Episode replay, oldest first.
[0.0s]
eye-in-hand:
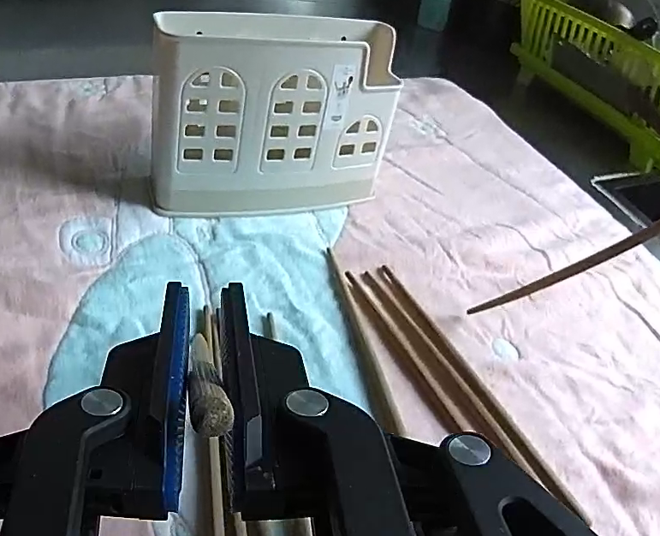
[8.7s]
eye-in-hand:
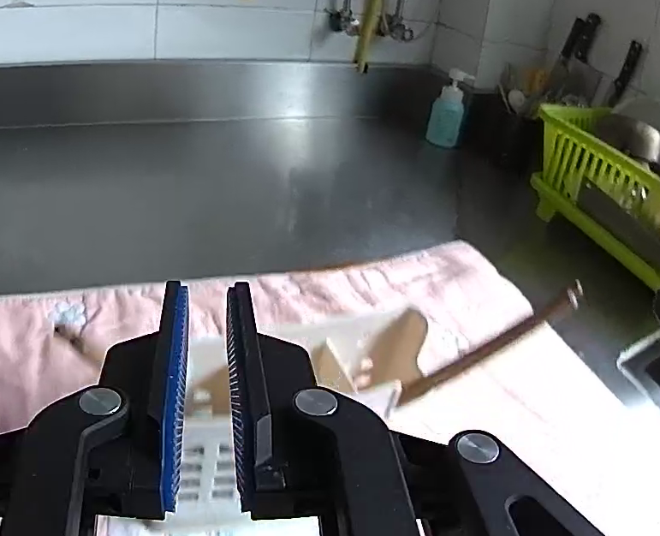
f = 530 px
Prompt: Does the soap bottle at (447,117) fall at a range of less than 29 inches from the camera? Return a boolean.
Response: False

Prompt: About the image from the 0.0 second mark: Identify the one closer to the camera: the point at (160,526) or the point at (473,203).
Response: The point at (160,526).

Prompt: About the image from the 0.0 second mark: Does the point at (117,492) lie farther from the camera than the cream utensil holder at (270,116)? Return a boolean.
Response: False

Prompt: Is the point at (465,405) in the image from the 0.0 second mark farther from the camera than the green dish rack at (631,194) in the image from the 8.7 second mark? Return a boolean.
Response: False

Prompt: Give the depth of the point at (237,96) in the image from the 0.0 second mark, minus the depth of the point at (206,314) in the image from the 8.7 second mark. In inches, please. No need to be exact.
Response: -7 inches.

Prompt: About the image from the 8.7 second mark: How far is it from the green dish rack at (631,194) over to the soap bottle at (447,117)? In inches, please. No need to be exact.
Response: 19 inches.

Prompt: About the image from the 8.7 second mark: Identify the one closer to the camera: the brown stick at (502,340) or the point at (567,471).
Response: The brown stick at (502,340).

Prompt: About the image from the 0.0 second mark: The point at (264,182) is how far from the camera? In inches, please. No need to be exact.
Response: 16 inches.

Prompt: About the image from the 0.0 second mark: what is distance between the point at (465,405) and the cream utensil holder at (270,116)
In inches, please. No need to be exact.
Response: 9 inches.

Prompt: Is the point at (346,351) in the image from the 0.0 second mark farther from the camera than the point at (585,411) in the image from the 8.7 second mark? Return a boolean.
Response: False

